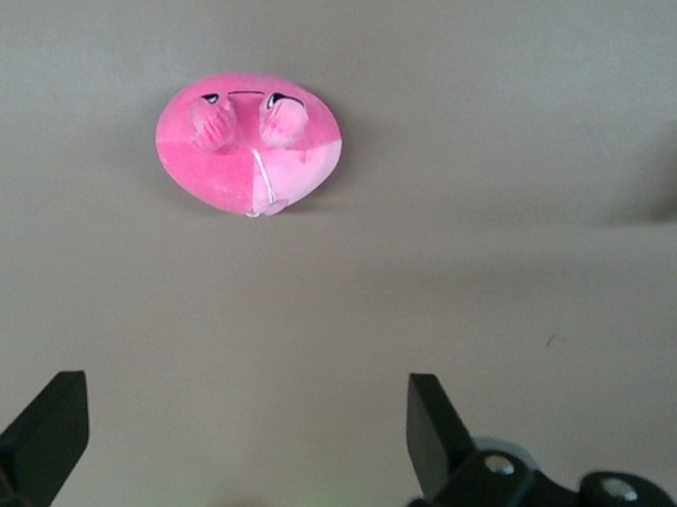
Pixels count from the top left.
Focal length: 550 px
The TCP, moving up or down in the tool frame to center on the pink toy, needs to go 3 in up.
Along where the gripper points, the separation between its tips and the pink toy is 14 in.
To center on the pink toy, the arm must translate left.
